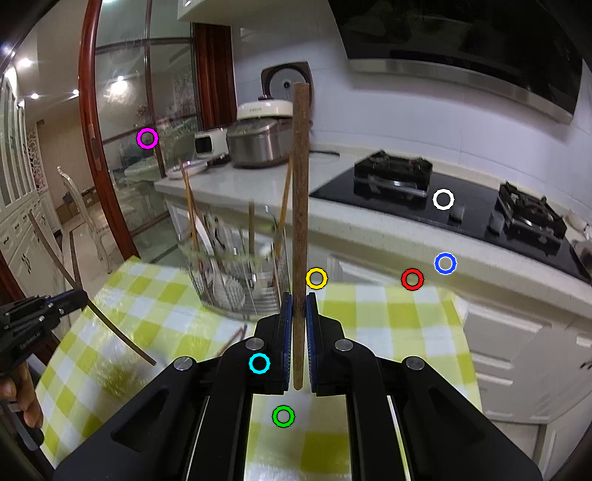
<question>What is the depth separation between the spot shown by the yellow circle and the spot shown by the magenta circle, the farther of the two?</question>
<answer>28.6 centimetres</answer>
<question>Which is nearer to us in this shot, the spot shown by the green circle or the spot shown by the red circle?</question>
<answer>The spot shown by the green circle</answer>
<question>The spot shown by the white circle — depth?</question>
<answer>49.4 centimetres</answer>
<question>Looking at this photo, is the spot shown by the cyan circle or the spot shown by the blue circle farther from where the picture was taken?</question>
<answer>The spot shown by the blue circle</answer>
